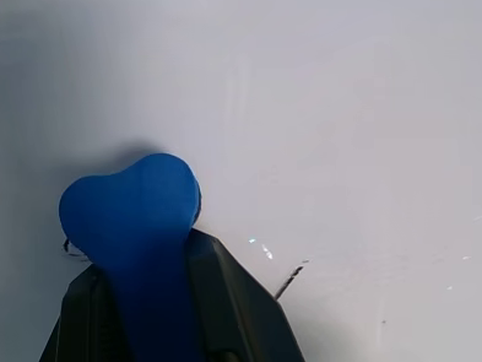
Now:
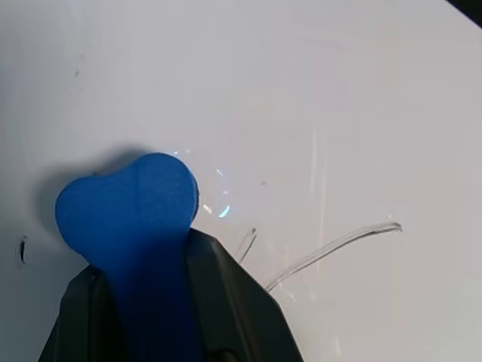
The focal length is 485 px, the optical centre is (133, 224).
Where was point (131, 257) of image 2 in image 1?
moved
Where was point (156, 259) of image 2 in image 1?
moved
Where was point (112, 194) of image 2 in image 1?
moved
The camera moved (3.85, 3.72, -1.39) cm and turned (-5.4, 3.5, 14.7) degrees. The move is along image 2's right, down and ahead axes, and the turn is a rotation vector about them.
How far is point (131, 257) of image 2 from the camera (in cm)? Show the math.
Match in image 1: it moved, so can't triangulate
Depth by eye ≈ 11.9 cm
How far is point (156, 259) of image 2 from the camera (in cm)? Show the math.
Match in image 1: it moved, so can't triangulate
Depth by eye ≈ 12.1 cm
